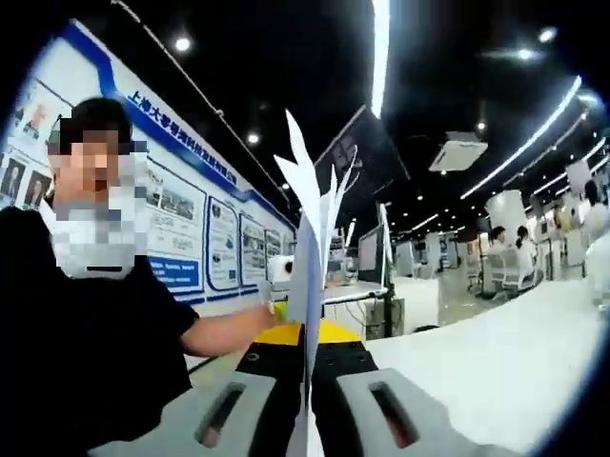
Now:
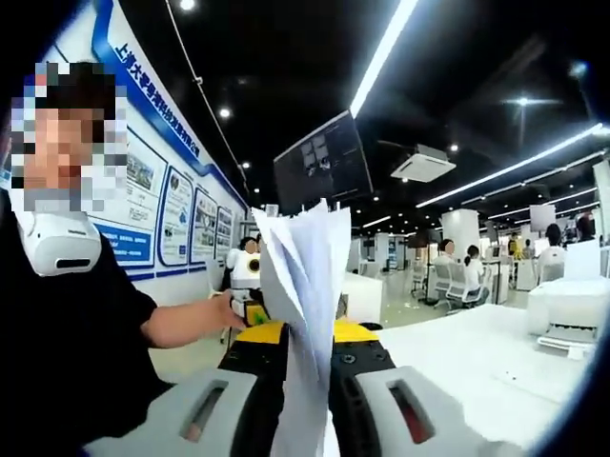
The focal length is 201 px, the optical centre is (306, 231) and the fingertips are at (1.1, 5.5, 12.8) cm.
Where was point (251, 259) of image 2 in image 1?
[286, 261]
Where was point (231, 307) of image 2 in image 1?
[270, 314]
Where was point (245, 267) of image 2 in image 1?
[281, 269]
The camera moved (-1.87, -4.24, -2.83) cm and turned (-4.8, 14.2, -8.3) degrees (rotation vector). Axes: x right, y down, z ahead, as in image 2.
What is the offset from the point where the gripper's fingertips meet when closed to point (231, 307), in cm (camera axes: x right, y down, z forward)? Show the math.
In image 1: (270, 314)
Lens distortion: too large to triangulate
Depth by eye ~ 32.3 cm
Right of the camera ~ -13.4 cm
Down from the camera ~ 13.7 cm
From the fingertips = (right, down, depth) - fingertips = (-13.4, 13.7, 32.3) - (1.1, 5.5, 12.8) = (-14.5, 8.2, 19.5) cm
Between the fingers? no
